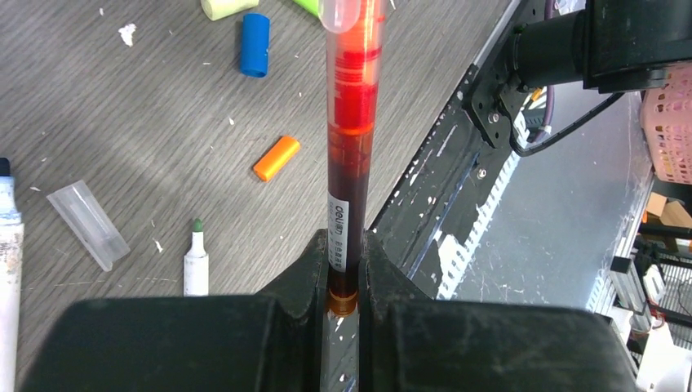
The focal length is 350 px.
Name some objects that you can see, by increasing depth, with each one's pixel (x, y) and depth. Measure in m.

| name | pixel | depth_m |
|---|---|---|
| clear plastic cap | [75, 203] | 0.158 |
| white marker | [196, 265] | 0.190 |
| blue marker cap | [254, 63] | 0.193 |
| orange marker cap | [286, 147] | 0.215 |
| pink plastic basket | [666, 114] | 0.600 |
| cardboard box | [658, 210] | 3.239 |

